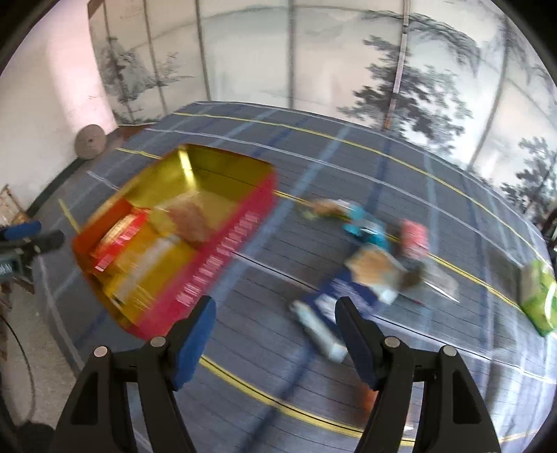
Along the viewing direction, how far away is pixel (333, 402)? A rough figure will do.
13 centimetres

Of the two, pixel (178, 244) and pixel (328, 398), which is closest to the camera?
pixel (328, 398)

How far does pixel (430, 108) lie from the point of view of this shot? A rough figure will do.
59 centimetres

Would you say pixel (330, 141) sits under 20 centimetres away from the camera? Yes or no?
no

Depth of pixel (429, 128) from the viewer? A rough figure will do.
66 centimetres

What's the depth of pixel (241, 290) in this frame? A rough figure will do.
20 centimetres

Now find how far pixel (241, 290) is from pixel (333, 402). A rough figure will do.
14 centimetres

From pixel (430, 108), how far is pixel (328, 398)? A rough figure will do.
102 centimetres

